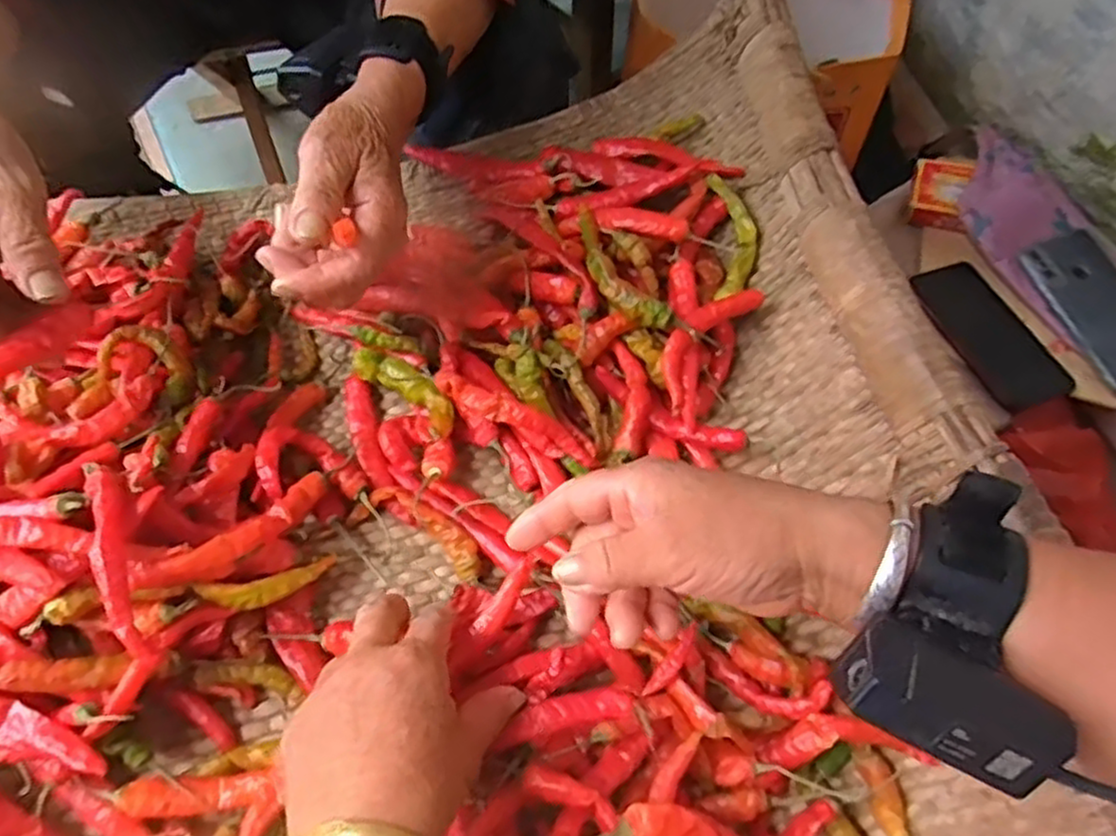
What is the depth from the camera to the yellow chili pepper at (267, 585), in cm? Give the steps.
Edges: (194, 592), (336, 560)
Actual span across the view ≈ 7.4 cm
Span in pixels = sqrt((336 - 194)^2 + (592 - 560)^2) = 146 px
Focal length ≈ 750 px
Depth = focal length * actual span / span in pixels = 750 * 7.4 / 146 = 38.0 cm
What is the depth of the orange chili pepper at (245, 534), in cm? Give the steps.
Edges: (133, 590), (327, 490)
Actual span across the view ≈ 10.8 cm
Span in pixels = sqrt((327 - 133)^2 + (590 - 490)^2) = 218 px
Depth = focal length * actual span / span in pixels = 750 * 10.8 / 218 = 37.2 cm
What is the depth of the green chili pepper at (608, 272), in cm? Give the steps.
Edges: (579, 224), (666, 329)
Actual span across the view ≈ 8.3 cm
Span in pixels = sqrt((666 - 579)^2 + (329 - 224)^2) = 136 px
Depth = focal length * actual span / span in pixels = 750 * 8.3 / 136 = 45.8 cm
